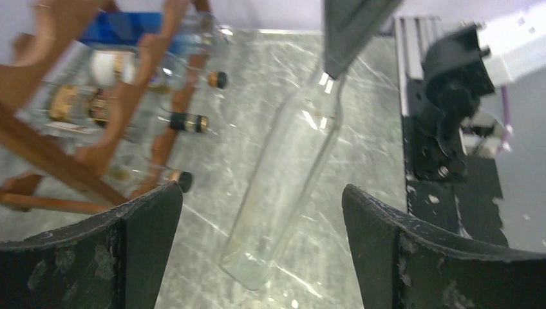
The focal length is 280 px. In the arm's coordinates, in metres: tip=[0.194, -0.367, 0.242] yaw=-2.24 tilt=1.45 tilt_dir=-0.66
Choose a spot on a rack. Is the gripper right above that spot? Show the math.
Rack: pixel (78, 170)
Where the gripper would land: (286, 271)
Gap right in the image ≈ -0.193 m
Gap up in the image ≈ 0.067 m
Image right, in the arm's axes = (cos(yaw), sin(yaw)) = (cos(-2.24), sin(-2.24)) = (-0.620, -0.784)
Image up, in the arm's axes = (-sin(yaw), cos(yaw)) = (0.784, -0.620)
Move = gap right * image right + gap up * image up = -0.193 * (-0.620, -0.784) + 0.067 * (0.784, -0.620) = (0.172, 0.110) m
Goal = tip + move = (0.194, -0.367) + (0.172, 0.110) = (0.366, -0.257) m
Distance to move = sqrt(0.172^2 + 0.110^2) = 0.204 m
Lined up (within 0.02 m)? 0.204 >= 0.02, so no
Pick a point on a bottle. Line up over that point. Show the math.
Bottle: pixel (304, 133)
Where the gripper would land: (286, 271)
Gap right in the image ≈ 0.028 m
Gap up in the image ≈ 0.078 m
Image right, in the arm's axes = (cos(yaw), sin(yaw)) = (cos(-2.24), sin(-2.24)) = (-0.620, -0.784)
Image up, in the arm's axes = (-sin(yaw), cos(yaw)) = (0.784, -0.620)
Move = gap right * image right + gap up * image up = 0.028 * (-0.620, -0.784) + 0.078 * (0.784, -0.620) = (0.044, -0.070) m
Goal = tip + move = (0.194, -0.367) + (0.044, -0.070) = (0.238, -0.437) m
Distance to move = sqrt(0.044^2 + (-0.070)^2) = 0.083 m
Already lined up (within 0.02 m)? 0.083 >= 0.02, so no
